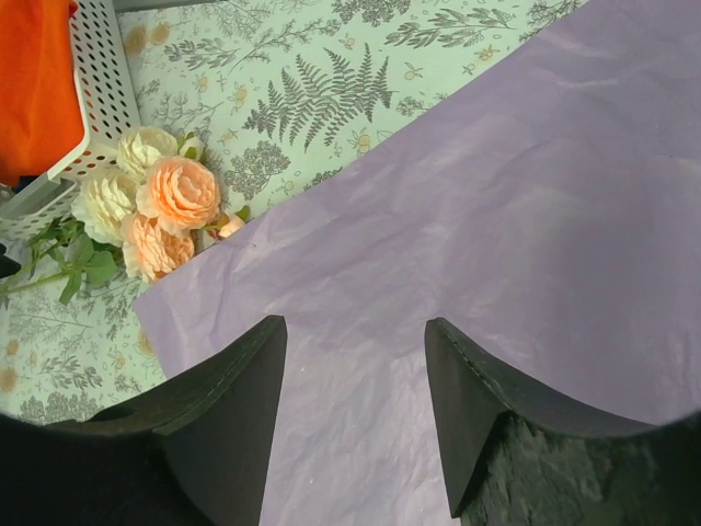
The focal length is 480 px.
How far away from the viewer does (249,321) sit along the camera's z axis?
0.431m

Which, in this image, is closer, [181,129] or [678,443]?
[678,443]

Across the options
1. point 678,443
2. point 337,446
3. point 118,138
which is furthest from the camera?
point 118,138

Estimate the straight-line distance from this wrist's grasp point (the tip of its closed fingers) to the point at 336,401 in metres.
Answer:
0.256

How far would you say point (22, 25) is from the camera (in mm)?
488

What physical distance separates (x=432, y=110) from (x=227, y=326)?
26.4 cm

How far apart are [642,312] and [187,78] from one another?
0.489m

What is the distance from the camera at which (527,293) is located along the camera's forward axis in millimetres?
338

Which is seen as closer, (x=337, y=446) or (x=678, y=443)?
(x=678, y=443)

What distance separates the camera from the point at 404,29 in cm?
41.5

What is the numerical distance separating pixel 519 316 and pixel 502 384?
0.266 meters

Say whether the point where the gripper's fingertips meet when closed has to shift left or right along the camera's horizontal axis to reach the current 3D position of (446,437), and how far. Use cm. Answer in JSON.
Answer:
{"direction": "right", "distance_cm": 2.3}

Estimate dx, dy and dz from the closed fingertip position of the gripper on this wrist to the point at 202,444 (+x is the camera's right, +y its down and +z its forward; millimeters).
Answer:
(-24, 8, -77)

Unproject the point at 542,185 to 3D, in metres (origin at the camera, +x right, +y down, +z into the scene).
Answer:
(0.141, -0.056, 0.345)

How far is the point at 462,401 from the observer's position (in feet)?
0.317

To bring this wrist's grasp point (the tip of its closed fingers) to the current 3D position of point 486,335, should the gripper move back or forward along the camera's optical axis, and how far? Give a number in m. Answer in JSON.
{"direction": "forward", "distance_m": 0.196}

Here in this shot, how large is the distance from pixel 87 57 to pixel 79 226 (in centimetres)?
17.4

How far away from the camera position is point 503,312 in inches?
13.50

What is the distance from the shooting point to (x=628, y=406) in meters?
0.301

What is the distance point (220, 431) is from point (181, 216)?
381 millimetres

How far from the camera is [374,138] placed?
0.411m

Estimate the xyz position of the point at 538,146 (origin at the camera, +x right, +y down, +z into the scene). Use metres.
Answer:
(0.140, -0.087, 0.351)

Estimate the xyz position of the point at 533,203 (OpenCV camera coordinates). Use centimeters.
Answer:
(13.5, -4.4, 34.6)

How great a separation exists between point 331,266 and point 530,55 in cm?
22.9

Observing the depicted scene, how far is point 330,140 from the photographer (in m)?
0.430

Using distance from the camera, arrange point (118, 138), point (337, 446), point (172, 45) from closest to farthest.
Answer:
point (337, 446), point (118, 138), point (172, 45)

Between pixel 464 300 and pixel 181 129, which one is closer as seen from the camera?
pixel 464 300
